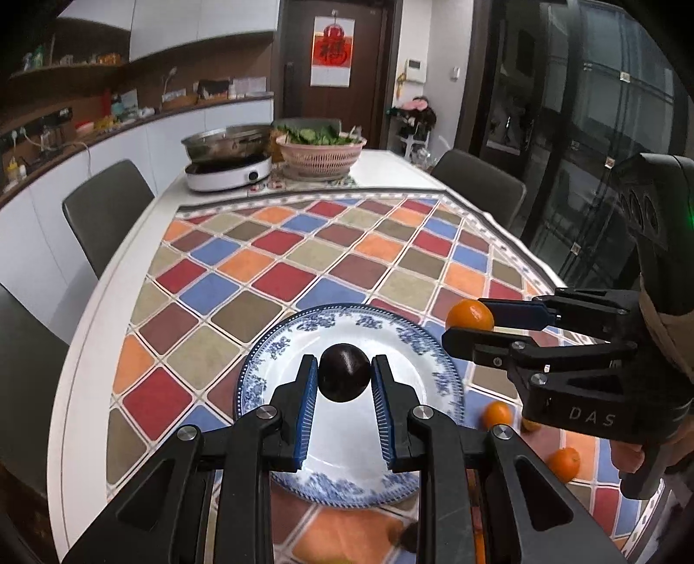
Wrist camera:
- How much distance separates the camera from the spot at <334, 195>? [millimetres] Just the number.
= 594
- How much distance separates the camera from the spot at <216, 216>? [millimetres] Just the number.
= 492
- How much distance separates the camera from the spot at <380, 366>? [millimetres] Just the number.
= 110
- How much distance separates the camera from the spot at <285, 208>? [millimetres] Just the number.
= 522
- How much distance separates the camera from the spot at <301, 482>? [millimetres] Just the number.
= 168
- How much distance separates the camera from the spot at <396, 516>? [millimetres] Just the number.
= 157
